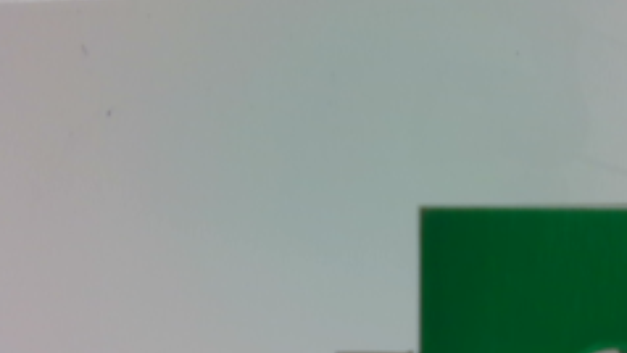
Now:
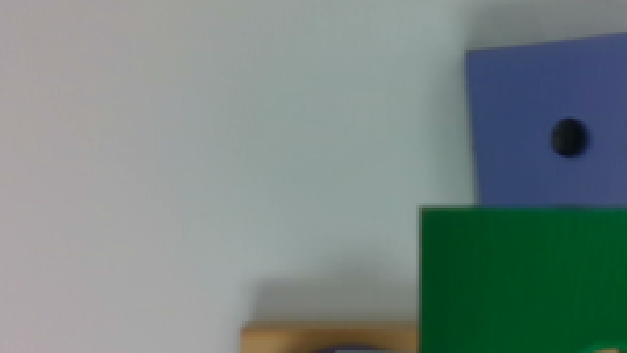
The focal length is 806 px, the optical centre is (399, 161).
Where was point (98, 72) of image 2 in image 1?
[389, 136]
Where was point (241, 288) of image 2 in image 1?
hidden
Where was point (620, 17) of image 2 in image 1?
out of view
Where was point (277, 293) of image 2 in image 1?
hidden
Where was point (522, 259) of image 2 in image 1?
on the gripper
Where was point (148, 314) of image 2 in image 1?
out of view
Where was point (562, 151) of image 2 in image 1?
out of view
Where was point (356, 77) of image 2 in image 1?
out of view
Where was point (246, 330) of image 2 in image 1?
out of view
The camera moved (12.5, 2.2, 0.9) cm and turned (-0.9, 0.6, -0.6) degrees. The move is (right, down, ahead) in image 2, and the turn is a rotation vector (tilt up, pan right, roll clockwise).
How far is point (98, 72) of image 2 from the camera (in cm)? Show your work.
Match in image 1: (389, 136)
Lens distortion: small
Without the rotation = (389, 136) rotated by (0.9, -0.6, 0.6) degrees = (381, 123)
Disparity in x = 381 - 98 = 283 px
Pixels from centre = 381 - 399 = -18 px
Depth = (focal length * move right - pixels from centre * move ahead) / disparity = (806 * 12.5 - (-18) * 0.9) / 283 = (10075 - (-16.2)) / 283 = 10091.2 / 283 = 35.7 cm
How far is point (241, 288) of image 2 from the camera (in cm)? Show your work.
Match in image 1: hidden, so can't triangulate
Depth ~ 36.4 cm
